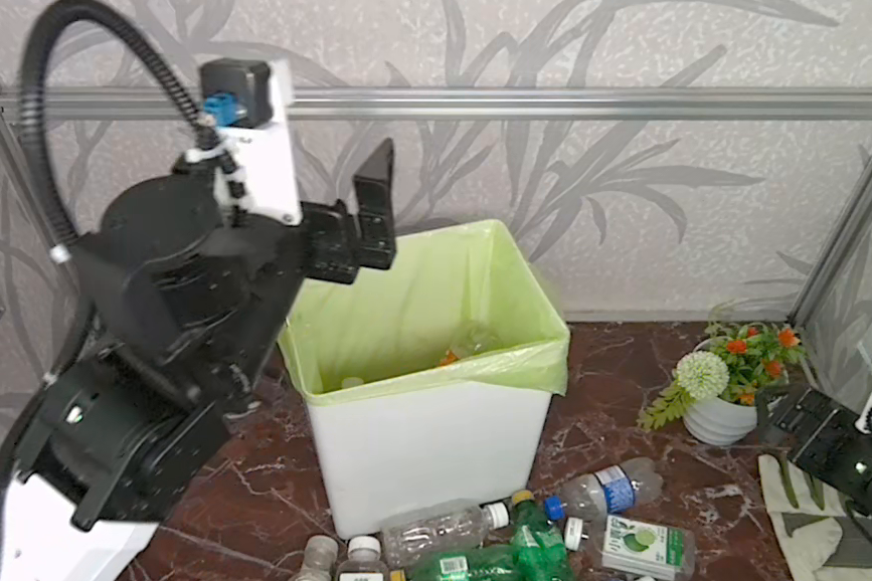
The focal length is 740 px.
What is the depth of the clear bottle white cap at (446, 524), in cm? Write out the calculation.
Edges: (381, 544), (510, 505)
True size ≈ 17.5 cm
Size in pixels = √((510 - 381)² + (544 - 505)²) = 135 px
Depth = focal length · true size / size in pixels = 740 · 17.5 / 135 = 95.9 cm
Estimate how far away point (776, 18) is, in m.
0.92
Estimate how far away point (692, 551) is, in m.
0.97
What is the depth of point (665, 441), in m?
1.09
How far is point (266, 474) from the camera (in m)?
1.05
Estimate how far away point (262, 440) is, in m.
1.08
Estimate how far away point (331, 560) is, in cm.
94.0
